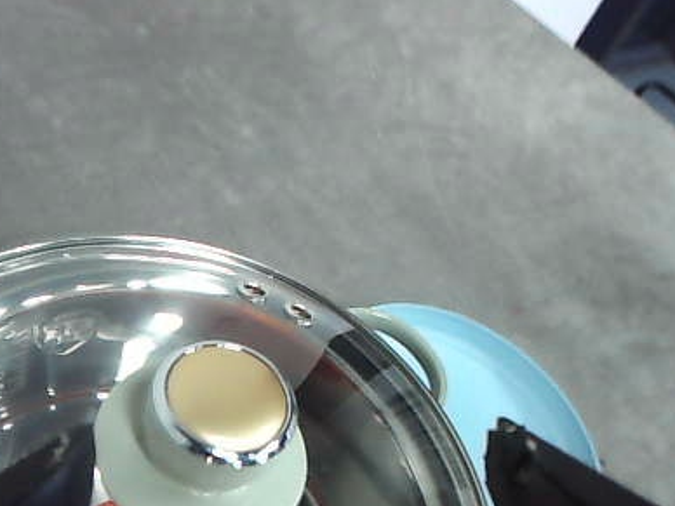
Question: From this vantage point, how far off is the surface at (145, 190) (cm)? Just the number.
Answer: 58.6

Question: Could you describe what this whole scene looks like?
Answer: A pot with a clear lid sits on a mottled grey surface, and the lid has a pale green base and a tan-topped knob with a shiny metal rim. A light blue, round plate-like item is partly hidden behind the pot's pale green handle. Dark gripper fingers reach in from the lower left and lower right.

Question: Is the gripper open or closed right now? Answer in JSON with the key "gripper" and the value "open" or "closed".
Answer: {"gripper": "open"}

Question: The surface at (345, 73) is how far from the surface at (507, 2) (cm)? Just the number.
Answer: 41.9

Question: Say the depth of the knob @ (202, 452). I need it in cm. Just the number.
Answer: 22.6

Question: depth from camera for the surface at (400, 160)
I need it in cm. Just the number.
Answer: 74.5

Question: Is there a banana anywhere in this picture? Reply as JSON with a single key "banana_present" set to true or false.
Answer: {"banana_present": false}

